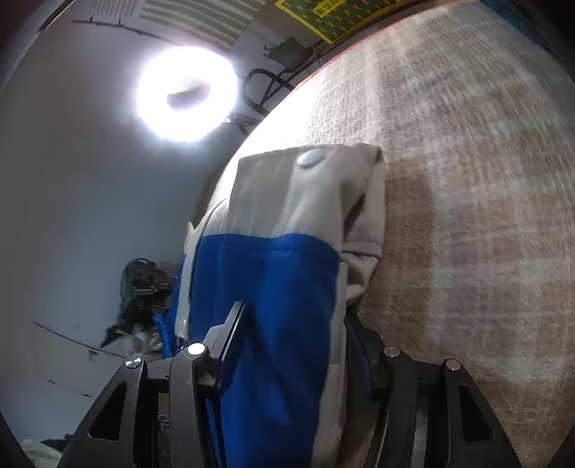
How far away from the viewer does the spot at 324,367 sit, in centimetres? Just the number. Answer: 8.2
How far away from the viewer does the spot at 442,100 sit, in centimetres? Just the number. Answer: 9.8
How far away from the viewer does the spot at 394,207 sit, in centimetres? Just the number. Answer: 12.1
How far away from the viewer does the spot at 187,178 sit, in centimetres? Just the number. Answer: 248.8
How far away from the viewer does the spot at 191,202 sit, in centimetres? Just the number. Answer: 255.5
How far away from the viewer does the spot at 262,107 sit, in centimetres? Just the number. Answer: 88.8
How far away does the spot at 421,350 sit from the point where this was shot, in centimetres? Just the number. Answer: 8.3
